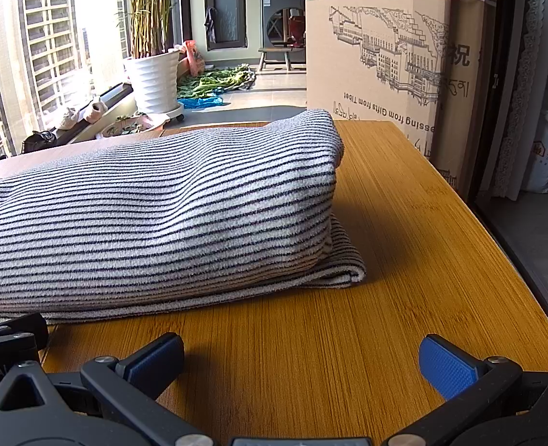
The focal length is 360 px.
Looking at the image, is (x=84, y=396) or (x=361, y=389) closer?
(x=84, y=396)

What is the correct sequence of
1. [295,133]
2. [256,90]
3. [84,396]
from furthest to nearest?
[256,90] → [295,133] → [84,396]

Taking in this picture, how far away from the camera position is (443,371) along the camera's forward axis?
0.107m

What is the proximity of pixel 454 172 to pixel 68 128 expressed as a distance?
5.072 feet

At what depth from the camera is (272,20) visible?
11.178 feet

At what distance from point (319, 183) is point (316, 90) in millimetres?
859

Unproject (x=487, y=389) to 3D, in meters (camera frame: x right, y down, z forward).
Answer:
(0.047, 0.036, 0.063)

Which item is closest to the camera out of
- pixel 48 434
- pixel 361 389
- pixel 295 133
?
pixel 48 434

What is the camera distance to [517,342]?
0.459ft

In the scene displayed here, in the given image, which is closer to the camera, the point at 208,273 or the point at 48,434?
the point at 48,434

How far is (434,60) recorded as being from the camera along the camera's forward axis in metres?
0.540

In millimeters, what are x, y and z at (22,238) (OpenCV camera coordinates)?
(-122, 5, 144)

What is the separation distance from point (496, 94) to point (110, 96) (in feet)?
6.240

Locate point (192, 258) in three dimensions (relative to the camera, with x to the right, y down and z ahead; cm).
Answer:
(-3.3, 1.4, 14.4)

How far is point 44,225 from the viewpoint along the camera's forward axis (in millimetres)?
147

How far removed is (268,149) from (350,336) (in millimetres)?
90

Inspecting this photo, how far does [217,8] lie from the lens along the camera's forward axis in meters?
3.345

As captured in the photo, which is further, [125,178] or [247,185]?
[125,178]

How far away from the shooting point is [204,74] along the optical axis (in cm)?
306.5

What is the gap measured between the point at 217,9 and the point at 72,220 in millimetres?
3968

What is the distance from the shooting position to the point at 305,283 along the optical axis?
6.87 inches

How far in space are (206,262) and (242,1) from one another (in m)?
3.978

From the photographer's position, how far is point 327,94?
0.884 meters
